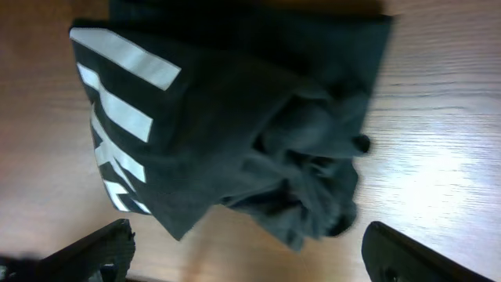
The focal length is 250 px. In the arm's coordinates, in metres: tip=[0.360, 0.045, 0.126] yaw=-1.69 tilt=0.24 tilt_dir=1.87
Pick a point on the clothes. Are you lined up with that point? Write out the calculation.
Clothes: pixel (234, 117)
Spot straight below the gripper: (275, 135)
Error right in the image ≈ -0.026 m
Error up in the image ≈ 0.012 m
Image right, in the arm's axes = (cos(yaw), sin(yaw)) = (cos(-1.69), sin(-1.69)) = (-0.119, -0.993)
Image up, in the arm's axes = (-sin(yaw), cos(yaw)) = (0.993, -0.119)
Move = error right · image right + error up · image up = -0.026 · (-0.119, -0.993) + 0.012 · (0.993, -0.119) = (0.015, 0.024) m
Goal = tip + move = (0.360, 0.045) + (0.015, 0.024) = (0.375, 0.069) m
Distance to move = √(0.015² + 0.024²) = 0.028 m
Lined up (within 0.02 m)? 0.028 ≥ 0.02, so no
